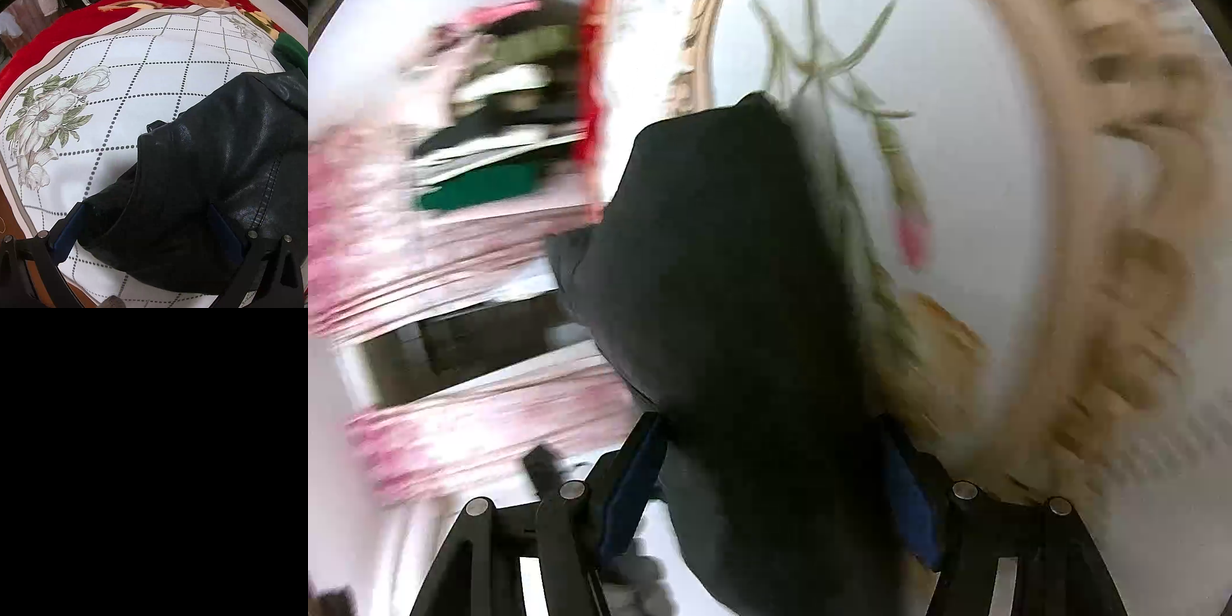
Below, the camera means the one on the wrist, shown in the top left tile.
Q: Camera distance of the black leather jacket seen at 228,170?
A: Its depth is about 10.9 cm.
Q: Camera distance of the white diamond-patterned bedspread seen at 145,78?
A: Its depth is about 15.1 cm.
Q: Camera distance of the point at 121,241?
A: Its depth is about 9.1 cm.
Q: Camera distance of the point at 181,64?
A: Its depth is about 15.6 cm.
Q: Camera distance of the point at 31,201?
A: Its depth is about 11.2 cm.
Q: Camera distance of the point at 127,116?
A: Its depth is about 13.8 cm.
